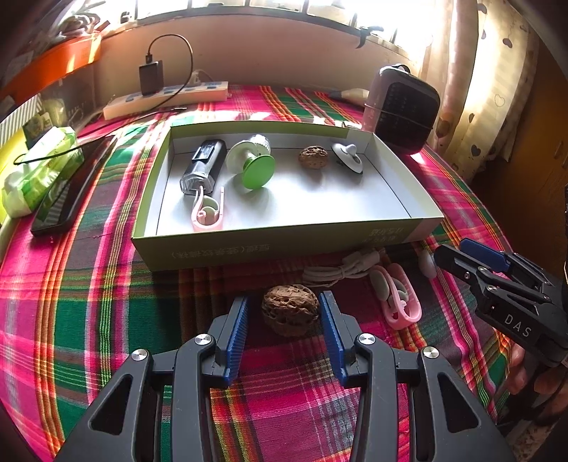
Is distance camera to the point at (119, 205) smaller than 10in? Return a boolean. True
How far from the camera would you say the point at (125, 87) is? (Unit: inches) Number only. 13.1
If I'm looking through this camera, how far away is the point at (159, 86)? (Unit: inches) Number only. 11.3
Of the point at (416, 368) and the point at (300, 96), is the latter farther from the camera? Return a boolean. True
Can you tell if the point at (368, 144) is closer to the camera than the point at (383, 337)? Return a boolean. False
